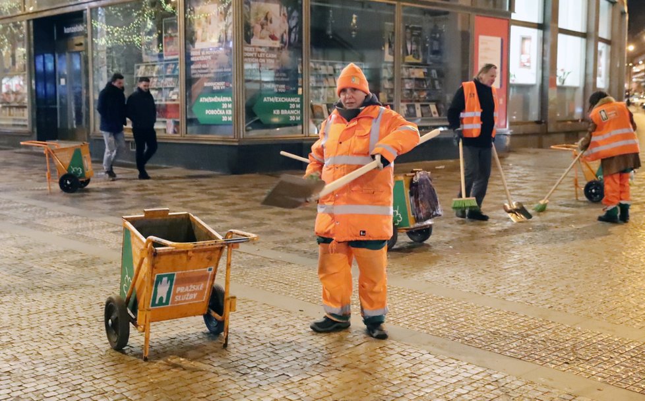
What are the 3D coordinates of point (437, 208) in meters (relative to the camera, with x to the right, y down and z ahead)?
(1.16, 0.08, 7.89)

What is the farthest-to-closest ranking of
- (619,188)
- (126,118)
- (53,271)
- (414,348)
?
(126,118)
(619,188)
(53,271)
(414,348)

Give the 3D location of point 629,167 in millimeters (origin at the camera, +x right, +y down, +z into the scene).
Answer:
(3660, -397, 9305)

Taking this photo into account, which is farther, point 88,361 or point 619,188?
point 619,188

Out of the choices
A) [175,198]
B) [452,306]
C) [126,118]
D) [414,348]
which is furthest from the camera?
[126,118]

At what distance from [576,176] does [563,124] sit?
13122 mm

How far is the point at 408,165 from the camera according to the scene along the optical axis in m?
17.1

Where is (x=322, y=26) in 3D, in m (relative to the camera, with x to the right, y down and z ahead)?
(0.01, -3.52, 15.83)

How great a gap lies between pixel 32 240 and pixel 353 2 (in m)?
10.1

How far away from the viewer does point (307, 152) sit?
15516 millimetres

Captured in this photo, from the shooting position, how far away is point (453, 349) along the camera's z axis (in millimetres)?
4758

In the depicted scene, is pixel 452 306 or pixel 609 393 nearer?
pixel 609 393

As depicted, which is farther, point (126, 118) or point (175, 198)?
point (126, 118)

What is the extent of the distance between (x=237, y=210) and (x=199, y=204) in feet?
2.28

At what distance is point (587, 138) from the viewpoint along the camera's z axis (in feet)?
31.5

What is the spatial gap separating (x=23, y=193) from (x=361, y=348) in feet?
28.8

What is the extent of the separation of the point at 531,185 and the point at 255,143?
16.9ft

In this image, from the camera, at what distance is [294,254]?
7.61 metres

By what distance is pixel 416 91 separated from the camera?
17922 millimetres

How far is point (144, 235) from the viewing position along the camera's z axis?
4961 millimetres

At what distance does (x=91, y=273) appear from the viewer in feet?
22.1

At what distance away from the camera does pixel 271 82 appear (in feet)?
49.1

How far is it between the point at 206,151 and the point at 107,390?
11.4 metres
